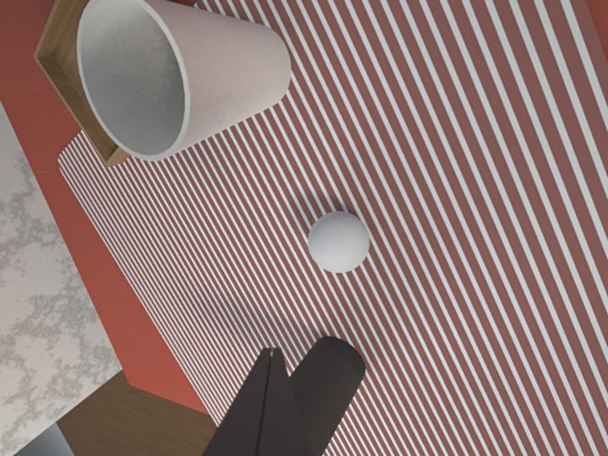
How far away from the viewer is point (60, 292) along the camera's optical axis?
0.59 meters

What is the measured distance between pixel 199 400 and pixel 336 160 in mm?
408

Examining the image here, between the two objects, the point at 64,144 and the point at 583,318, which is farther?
the point at 64,144

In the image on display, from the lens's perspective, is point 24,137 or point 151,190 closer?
point 151,190

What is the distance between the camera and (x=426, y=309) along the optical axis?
0.915 feet

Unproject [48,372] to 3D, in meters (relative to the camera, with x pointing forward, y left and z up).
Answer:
(0.577, 0.386, -0.219)

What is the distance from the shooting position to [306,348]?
36.1 cm

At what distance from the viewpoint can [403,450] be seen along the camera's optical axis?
0.35 metres

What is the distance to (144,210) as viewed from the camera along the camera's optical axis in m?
0.40

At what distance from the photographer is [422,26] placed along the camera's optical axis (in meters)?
0.21

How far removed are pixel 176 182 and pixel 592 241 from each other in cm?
31.9

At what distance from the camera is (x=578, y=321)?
0.23 m

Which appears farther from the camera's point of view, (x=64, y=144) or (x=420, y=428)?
(x=64, y=144)

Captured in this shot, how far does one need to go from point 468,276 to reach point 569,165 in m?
0.09

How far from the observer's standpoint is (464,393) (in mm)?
292

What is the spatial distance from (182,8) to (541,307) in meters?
0.26

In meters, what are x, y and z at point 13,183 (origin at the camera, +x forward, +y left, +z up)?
(0.537, 0.408, 0.062)
